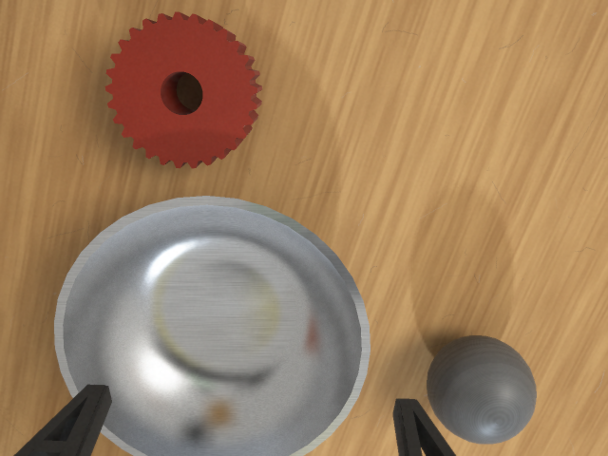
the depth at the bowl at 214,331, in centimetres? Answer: Roughly 21.0 cm from the viewpoint.
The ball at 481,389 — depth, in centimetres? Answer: Somewhere near 18.2 cm.
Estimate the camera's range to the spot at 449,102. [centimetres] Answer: Close to 18.9 cm.
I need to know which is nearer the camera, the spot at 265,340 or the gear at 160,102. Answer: The gear at 160,102 is closer to the camera.
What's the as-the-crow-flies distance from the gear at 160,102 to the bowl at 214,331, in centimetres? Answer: 9.3 cm or so.
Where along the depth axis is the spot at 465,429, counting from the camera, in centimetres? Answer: Depth: 18.6 cm.
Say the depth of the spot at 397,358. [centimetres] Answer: The camera is 21.9 cm from the spot at 397,358.
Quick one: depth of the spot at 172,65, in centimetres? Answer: The camera is 16.3 cm from the spot at 172,65.
